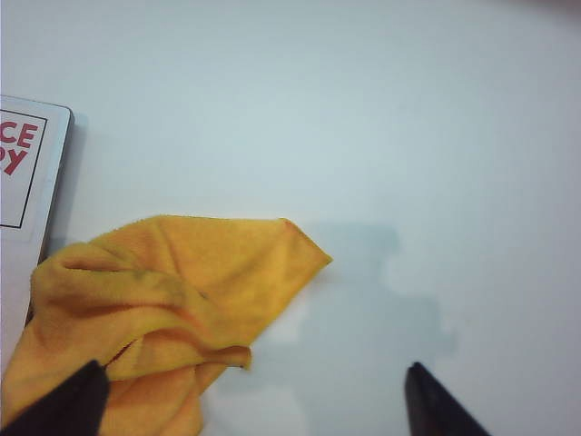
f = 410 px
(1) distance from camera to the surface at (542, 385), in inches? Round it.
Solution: 15 inches
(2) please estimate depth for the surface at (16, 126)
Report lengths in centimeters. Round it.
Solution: 27 centimeters
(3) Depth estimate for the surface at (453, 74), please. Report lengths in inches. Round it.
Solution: 17 inches
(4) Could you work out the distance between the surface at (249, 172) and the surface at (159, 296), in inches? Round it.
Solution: 5 inches
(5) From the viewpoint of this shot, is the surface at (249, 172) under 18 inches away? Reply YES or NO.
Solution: YES
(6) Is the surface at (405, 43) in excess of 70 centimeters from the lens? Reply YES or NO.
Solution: NO
